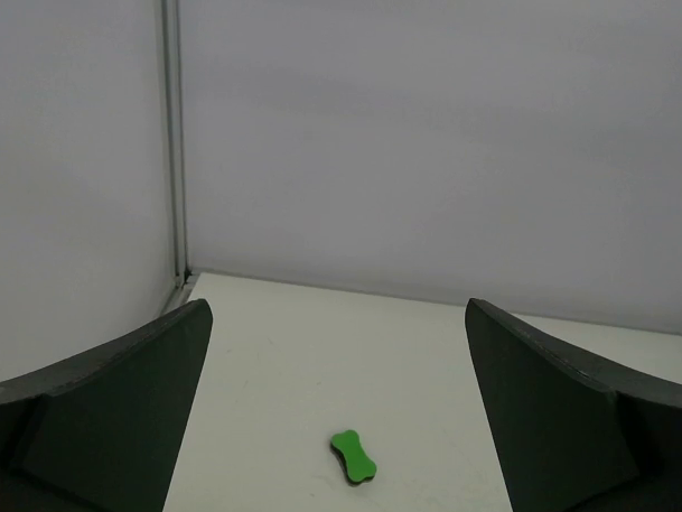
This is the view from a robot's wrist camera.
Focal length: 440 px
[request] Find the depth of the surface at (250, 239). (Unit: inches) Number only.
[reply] 35.2
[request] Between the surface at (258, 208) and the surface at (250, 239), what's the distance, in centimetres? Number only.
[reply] 7.1
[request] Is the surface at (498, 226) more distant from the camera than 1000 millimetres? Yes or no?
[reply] No.
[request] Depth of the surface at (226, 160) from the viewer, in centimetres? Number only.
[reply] 81.2
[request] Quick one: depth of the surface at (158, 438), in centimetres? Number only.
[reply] 10.9
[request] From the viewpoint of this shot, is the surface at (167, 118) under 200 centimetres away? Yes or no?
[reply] Yes.
